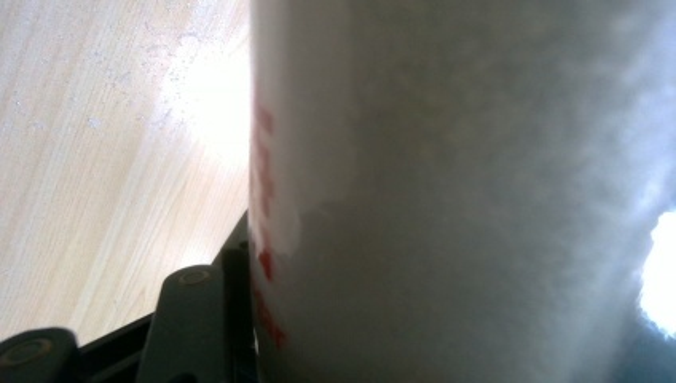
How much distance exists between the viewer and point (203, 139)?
278 millimetres

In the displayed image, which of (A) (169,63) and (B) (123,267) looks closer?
(A) (169,63)

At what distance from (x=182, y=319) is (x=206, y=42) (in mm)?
221

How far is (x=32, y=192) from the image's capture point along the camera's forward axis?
16.1 centimetres

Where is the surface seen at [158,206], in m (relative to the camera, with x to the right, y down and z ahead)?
(-0.132, 0.011, 0.255)

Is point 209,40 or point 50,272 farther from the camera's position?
point 209,40

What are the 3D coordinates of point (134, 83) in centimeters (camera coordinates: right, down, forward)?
(-11.3, -6.0, 19.3)

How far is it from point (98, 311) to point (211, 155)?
140 millimetres

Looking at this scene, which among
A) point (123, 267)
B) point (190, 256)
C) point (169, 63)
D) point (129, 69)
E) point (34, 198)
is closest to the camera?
point (34, 198)

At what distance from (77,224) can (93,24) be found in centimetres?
10.5

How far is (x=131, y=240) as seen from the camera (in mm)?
239

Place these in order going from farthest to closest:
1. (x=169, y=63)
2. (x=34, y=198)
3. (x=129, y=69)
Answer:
(x=169, y=63)
(x=129, y=69)
(x=34, y=198)

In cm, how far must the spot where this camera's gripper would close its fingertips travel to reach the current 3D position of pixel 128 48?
15.9

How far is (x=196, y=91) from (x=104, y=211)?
100 mm

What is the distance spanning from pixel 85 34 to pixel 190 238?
0.648 feet

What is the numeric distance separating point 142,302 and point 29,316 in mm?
99

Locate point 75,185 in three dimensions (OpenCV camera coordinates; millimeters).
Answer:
(-138, -3, 181)

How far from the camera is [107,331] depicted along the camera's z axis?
25.2 cm

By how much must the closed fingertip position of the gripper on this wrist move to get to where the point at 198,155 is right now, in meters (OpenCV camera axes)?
(-0.121, -0.035, 0.167)

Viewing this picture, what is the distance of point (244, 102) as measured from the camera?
0.318 m

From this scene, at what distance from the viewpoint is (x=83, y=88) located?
0.166m

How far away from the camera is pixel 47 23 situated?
0.141 metres

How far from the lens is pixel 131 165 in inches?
8.40

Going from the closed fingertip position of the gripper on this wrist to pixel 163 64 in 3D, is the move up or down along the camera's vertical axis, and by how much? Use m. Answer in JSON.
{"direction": "up", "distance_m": 0.083}

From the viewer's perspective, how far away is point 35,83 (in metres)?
0.145

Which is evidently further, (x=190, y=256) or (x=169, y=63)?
(x=190, y=256)

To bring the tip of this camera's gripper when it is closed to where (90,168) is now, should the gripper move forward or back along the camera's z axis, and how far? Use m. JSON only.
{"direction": "forward", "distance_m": 0.073}
